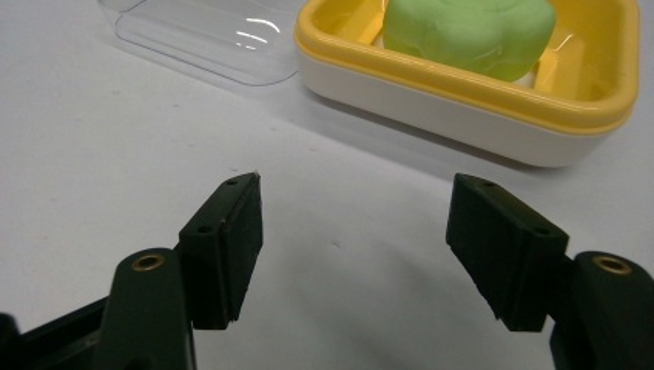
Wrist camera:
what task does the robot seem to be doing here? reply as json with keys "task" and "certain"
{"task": "possibly putting something in or taking it out of an open container, or covering it", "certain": false}
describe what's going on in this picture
two black gripper fingers are open over a white surface with nothing between them. behind them on the right is a yellow and white container holding a smooth green object that looks like soap. a clear plastic piece, probably a lid, lies to the left of it.
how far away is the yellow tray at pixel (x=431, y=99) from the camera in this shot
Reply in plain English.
Around 12.6 cm.
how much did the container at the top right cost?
can't tell from the photo
